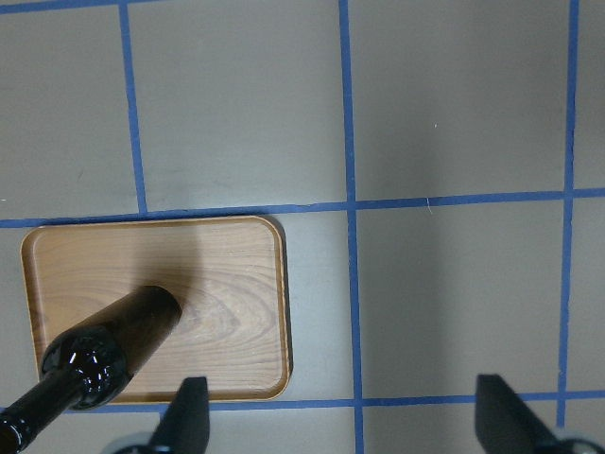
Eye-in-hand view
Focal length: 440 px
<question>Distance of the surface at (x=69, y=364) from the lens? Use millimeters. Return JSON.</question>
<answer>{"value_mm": 347}</answer>
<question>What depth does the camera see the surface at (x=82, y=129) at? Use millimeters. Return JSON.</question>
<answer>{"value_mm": 500}</answer>
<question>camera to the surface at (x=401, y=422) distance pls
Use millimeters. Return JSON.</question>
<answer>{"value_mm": 529}</answer>
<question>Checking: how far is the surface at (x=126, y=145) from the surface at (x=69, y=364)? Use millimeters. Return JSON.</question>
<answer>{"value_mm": 255}</answer>
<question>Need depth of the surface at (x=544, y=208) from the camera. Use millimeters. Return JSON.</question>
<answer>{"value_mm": 490}</answer>
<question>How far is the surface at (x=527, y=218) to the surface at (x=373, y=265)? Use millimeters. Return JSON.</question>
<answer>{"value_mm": 179}</answer>
